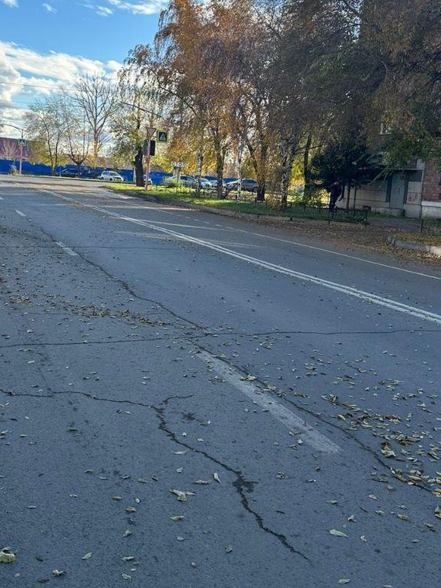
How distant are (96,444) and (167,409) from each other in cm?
78

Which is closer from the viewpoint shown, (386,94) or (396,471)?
(396,471)

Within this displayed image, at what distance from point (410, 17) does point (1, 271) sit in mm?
11246

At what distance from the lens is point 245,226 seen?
23788 mm

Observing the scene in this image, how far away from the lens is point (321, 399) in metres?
5.52

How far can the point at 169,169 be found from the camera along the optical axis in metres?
72.2

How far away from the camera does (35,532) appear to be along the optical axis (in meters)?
3.35

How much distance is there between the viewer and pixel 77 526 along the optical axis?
11.3ft

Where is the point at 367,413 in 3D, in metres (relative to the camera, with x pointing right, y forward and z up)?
(1.10, 5.31, -0.89)

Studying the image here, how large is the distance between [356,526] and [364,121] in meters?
18.2

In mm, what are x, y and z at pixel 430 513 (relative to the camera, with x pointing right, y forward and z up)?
(1136, 3900, -1178)

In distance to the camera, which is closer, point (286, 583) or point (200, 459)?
point (286, 583)

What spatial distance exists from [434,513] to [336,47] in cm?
1791

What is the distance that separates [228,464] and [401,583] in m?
1.28

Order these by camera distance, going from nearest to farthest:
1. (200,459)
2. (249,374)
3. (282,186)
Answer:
(200,459)
(249,374)
(282,186)

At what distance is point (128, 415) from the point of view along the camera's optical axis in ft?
16.0

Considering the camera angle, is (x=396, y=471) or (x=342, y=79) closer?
(x=396, y=471)

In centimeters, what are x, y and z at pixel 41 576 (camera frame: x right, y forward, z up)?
(-78, 303, -121)

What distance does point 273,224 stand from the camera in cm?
2629

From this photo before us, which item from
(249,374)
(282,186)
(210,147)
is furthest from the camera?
(210,147)

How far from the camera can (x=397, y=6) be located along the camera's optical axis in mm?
15676

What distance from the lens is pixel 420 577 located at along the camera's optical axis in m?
3.29

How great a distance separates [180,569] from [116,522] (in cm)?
49
